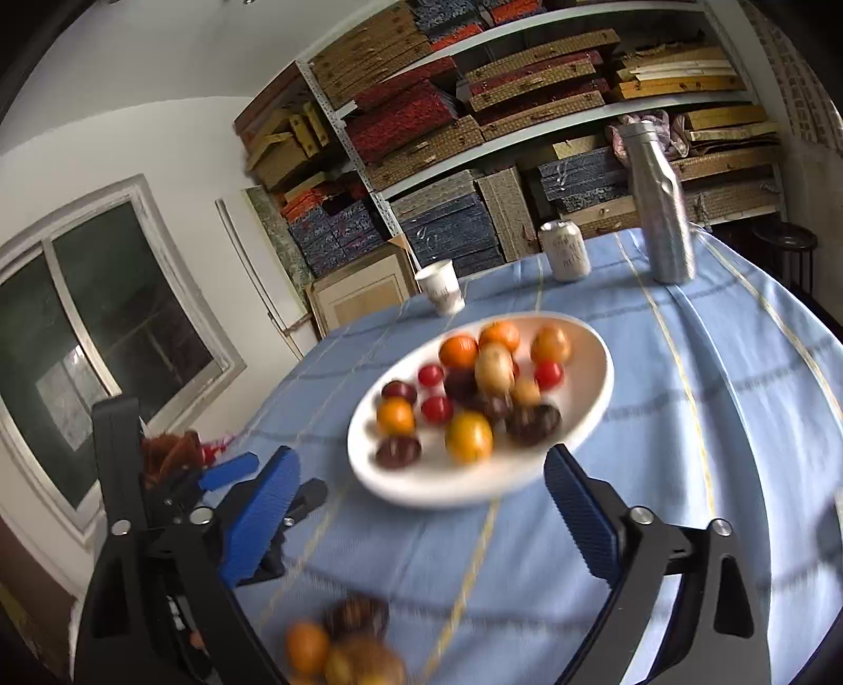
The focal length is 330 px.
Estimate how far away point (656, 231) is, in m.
0.303
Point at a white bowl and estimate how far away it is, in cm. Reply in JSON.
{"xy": [434, 481], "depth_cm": 24.5}
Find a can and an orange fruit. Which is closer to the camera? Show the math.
Can: at (560, 238), depth ≈ 42.4 cm
Orange fruit: at (396, 419), depth ≈ 30.3 cm
Compare the depths: 30.3 < 42.4
Answer: orange fruit
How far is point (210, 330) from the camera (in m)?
1.307
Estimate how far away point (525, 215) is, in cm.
122.9
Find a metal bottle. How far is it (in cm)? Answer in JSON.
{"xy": [657, 191], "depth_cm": 27.1}
